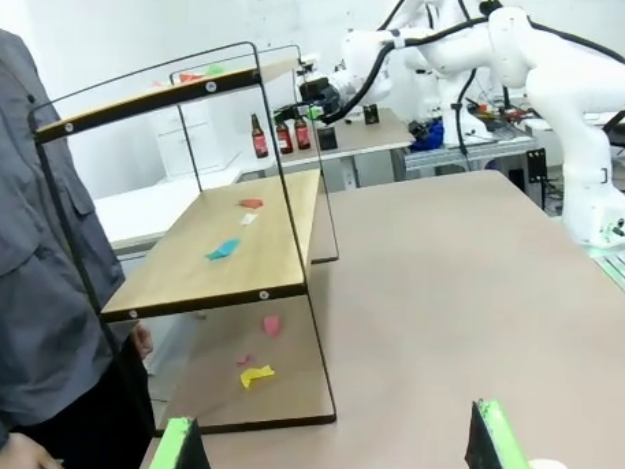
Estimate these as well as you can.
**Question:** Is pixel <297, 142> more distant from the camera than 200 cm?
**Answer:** Yes.

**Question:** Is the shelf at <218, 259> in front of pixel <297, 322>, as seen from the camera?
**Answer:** Yes.

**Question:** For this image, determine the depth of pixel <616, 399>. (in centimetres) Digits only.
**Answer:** 40.7

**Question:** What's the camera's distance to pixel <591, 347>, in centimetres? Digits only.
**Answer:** 49.0

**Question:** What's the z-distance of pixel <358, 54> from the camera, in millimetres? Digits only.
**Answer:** 1136

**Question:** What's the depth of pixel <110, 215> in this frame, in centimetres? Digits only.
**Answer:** 149.5

